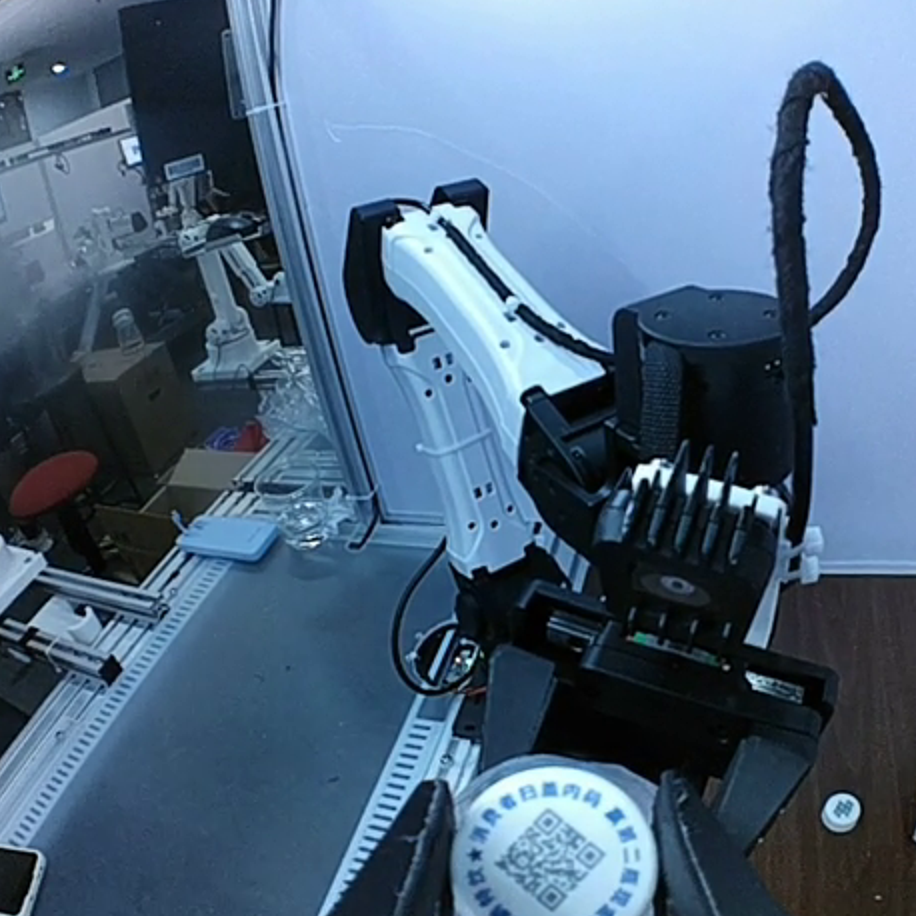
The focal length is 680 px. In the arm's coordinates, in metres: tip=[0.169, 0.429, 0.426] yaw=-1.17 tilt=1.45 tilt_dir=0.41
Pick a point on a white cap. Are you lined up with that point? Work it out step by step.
White cap: at (555, 847)
Spot straight below the gripper: (554, 817)
Offset right in the image ≈ 0.001 m
Offset up in the image ≈ -0.009 m
Image right, in the arm's axes = (cos(yaw), sin(yaw)) = (cos(-1.17), sin(-1.17)) = (0.390, -0.921)
Image up, in the arm's axes = (-sin(yaw), cos(yaw)) = (0.921, 0.390)
Move = offset right × image right + offset up × image up = 0.001 × (0.390, -0.921) + (-0.009) × (0.921, 0.390) = (-0.008, -0.004) m
New position = tip + move = (0.169, 0.429) + (-0.008, -0.004) = (0.161, 0.425) m
Length of the move = √((-0.008)² + (-0.004)²) = 0.009 m
Lined up (within 0.02 m)? 0.009 < 0.02, so yes
